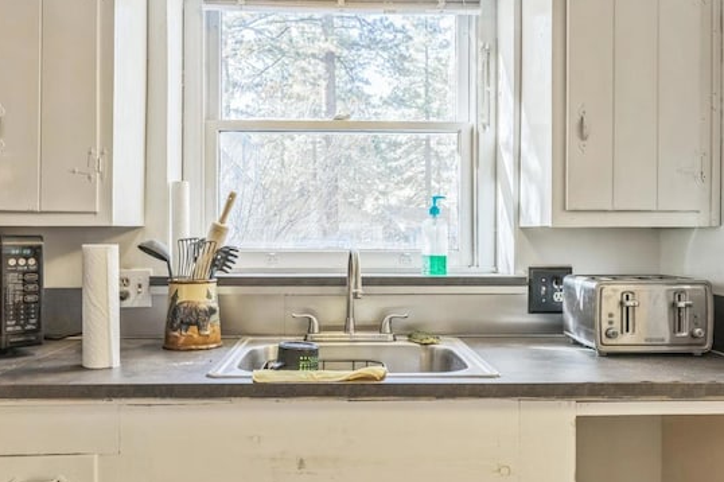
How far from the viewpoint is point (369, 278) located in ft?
6.01

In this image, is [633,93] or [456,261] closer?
[633,93]

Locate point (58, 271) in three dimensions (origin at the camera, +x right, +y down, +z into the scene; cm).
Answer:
(-94, 9, 180)

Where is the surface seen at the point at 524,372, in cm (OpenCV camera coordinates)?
(37, 30, 136)

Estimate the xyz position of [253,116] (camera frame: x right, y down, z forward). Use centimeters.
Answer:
(-38, -43, 203)

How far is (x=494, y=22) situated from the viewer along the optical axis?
6.65ft

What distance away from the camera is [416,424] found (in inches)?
49.4

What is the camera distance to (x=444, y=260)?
6.39ft

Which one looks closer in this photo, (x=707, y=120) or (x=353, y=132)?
(x=707, y=120)

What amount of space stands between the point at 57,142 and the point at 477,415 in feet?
4.15

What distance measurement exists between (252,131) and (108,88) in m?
0.54

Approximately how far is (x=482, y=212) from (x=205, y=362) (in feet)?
3.48

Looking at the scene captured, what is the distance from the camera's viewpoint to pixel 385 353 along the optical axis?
1.72 meters

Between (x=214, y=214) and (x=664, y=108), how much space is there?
1406 millimetres

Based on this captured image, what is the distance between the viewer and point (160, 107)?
184 cm

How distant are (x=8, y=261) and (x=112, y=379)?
47 centimetres

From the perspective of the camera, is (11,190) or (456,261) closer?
(11,190)

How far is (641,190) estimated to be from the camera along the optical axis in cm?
163

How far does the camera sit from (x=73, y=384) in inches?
48.1

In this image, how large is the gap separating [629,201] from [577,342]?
1.37 feet

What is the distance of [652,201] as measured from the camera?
1.64 metres
